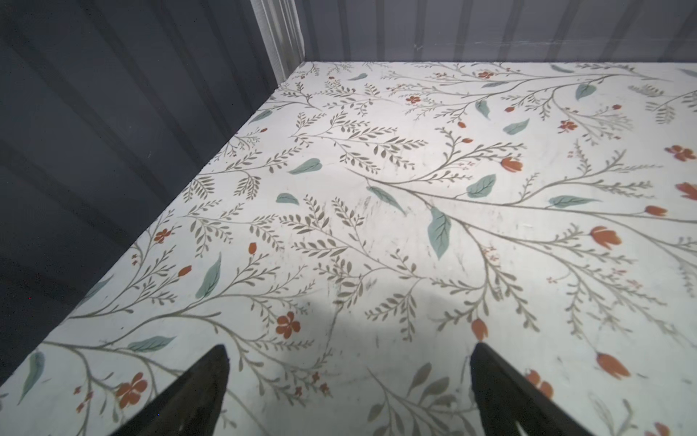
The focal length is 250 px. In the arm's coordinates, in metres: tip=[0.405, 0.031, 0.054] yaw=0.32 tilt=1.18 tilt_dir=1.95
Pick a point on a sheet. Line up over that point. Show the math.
Sheet: at (424, 209)
Where the gripper would land: (357, 380)
Error right in the image: about 0.055 m
Error up in the image: about 0.101 m
Image right, in the arm's axes = (cos(yaw), sin(yaw)) = (cos(0.32), sin(0.32)) = (0.949, 0.315)
Image up, in the arm's axes = (-sin(yaw), cos(yaw)) = (-0.315, 0.949)
Move = error right * image right + error up * image up = 0.055 * (0.949, 0.315) + 0.101 * (-0.315, 0.949) = (0.020, 0.113) m
Goal = tip + move = (0.405, 0.031) + (0.020, 0.113) = (0.425, 0.144) m
Distance to move = sqrt(0.020^2 + 0.113^2) = 0.115 m
Lined up to begin with (within 0.02 m)? 0.115 >= 0.02, so no
